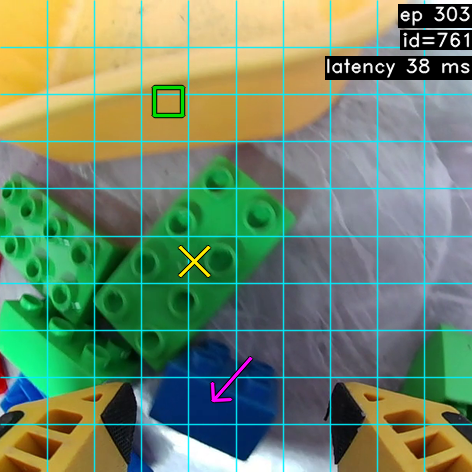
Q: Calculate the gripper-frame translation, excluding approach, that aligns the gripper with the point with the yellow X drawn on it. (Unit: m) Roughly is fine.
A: 0.01 metres to the left and 0.04 metres up
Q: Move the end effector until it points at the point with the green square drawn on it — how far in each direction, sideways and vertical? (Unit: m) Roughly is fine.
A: 0.02 metres to the left and 0.08 metres up
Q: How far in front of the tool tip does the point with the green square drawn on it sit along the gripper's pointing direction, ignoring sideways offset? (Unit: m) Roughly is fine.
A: 0.02 metres
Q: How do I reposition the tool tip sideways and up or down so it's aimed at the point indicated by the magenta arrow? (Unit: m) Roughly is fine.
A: 0.01 metres to the left and 0.01 metres up
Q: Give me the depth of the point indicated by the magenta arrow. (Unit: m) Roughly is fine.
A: 0.08 metres
